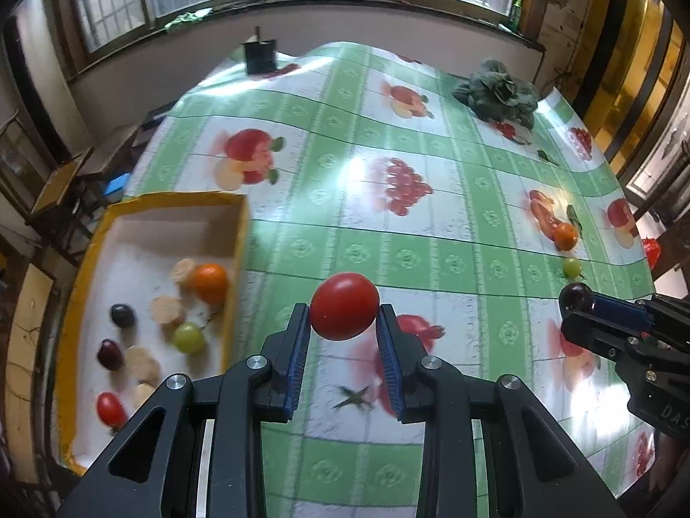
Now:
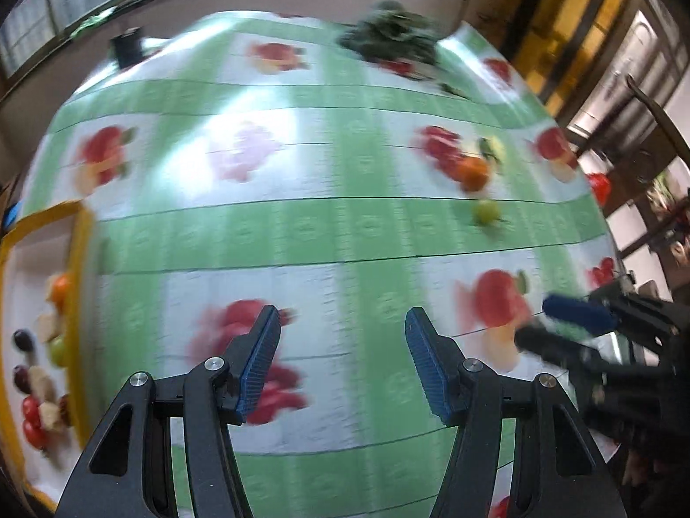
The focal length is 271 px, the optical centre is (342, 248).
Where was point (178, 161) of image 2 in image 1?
[334, 182]
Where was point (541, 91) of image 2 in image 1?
[607, 150]
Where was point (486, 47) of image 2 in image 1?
[572, 115]
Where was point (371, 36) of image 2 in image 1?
[484, 95]
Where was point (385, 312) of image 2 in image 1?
[506, 336]
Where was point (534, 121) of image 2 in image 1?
[607, 191]
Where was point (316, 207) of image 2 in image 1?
[460, 248]
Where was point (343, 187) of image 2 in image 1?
[477, 235]
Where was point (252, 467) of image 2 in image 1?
[390, 456]
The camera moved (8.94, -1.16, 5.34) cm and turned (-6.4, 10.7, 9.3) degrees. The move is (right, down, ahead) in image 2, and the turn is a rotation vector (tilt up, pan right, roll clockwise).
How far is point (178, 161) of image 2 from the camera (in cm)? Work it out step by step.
Match in image 1: (334, 182)
Lens distortion: too large to triangulate
Depth ≈ 23.1 cm
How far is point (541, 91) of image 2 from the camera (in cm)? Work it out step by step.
Match in image 1: (607, 150)
Lens distortion: too large to triangulate
Depth ≈ 94.5 cm
